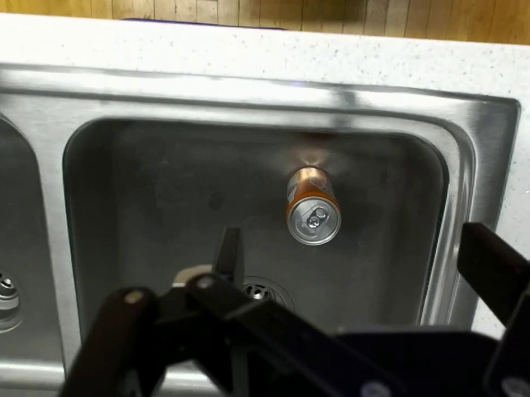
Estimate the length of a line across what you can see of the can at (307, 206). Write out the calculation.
Physical size: about 5.3 cm
Opposite edges: (286, 211), (337, 201)
Size in the image = sqrt((337 - 286)^2 + (211 - 201)^2) = 52 px
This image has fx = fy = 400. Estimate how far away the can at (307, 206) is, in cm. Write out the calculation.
Distance from the camera = focal length * physical size / size in the image = 400 * 5.3 / 52 = 40.8 cm
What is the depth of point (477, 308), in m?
0.41
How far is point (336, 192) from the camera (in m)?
0.50
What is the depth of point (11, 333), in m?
0.62
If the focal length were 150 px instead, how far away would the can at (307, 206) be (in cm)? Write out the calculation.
Distance from the camera = focal length * physical size / size in the image = 150 * 5.3 / 52 = 15.3 cm
